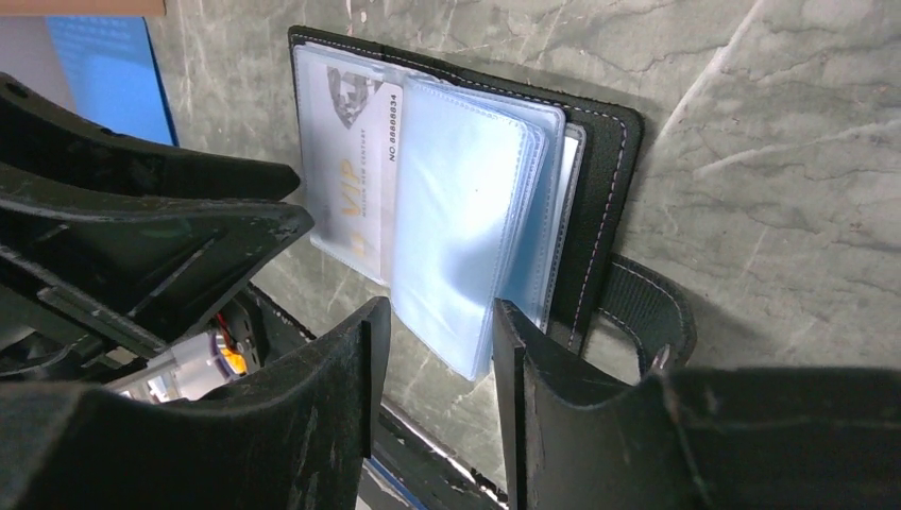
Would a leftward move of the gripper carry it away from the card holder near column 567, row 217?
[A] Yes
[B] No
A
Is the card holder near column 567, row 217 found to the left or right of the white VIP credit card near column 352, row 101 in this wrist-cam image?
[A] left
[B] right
B
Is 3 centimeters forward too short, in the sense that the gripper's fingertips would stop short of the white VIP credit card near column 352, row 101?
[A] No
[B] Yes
B
